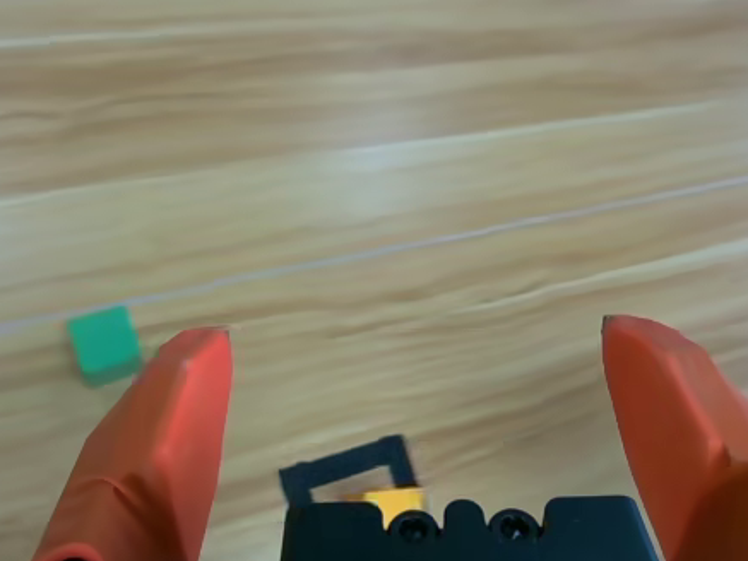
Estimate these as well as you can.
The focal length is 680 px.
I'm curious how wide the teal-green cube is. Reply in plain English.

Somewhere near 4.1 cm.

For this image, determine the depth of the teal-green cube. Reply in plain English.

45.8 cm or so.

